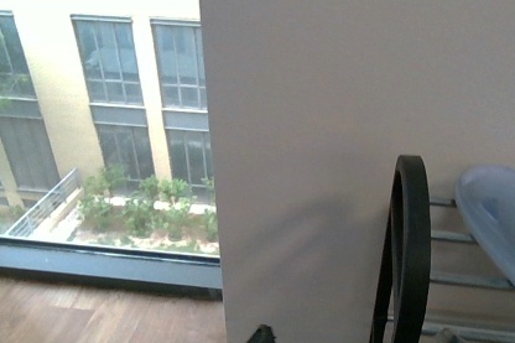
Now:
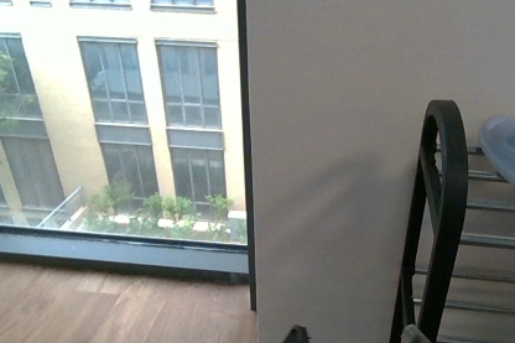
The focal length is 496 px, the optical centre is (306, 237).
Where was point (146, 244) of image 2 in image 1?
[123, 256]
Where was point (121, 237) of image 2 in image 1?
[98, 248]
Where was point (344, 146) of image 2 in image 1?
[312, 190]
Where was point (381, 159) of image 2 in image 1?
[352, 203]
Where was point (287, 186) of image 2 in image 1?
[253, 228]
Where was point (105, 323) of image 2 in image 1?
[78, 342]
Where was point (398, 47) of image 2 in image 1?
[367, 89]
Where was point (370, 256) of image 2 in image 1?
[342, 299]
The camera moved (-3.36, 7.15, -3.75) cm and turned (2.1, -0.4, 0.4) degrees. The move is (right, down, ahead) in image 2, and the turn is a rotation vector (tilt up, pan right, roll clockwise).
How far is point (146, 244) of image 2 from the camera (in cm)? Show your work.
Match in image 1: (123, 256)
Lens distortion: small
With the camera's turn undone = (123, 256) rotated by (-2.1, 0.4, -0.4) degrees = (127, 275)
Shift in y = 275 - 244 = 31 px
Pixels from centre = 275 - 237 = 38 px
Depth = (focal length × move down - pixels from centre × move ahead) / shift = (496 × 7.15 - 38 × (-3.75)) / 31 = (3546.4 - (-142.5)) / 31 = 3688.9 / 31 = 119.0 cm
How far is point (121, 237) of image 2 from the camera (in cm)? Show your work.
Match in image 1: (98, 248)
Lens distortion: small
With the camera's turn undone = (98, 248) rotated by (-2.1, 0.4, -0.4) degrees = (102, 268)
Shift in y = 268 - 237 = 31 px
Pixels from centre = 268 - 237 = 31 px
Depth = (focal length × move down - pixels from centre × move ahead) / shift = (496 × 7.15 - 31 × (-3.75)) / 31 = (3546.4 - (-116.25)) / 31 = 3662.65 / 31 = 118.2 cm
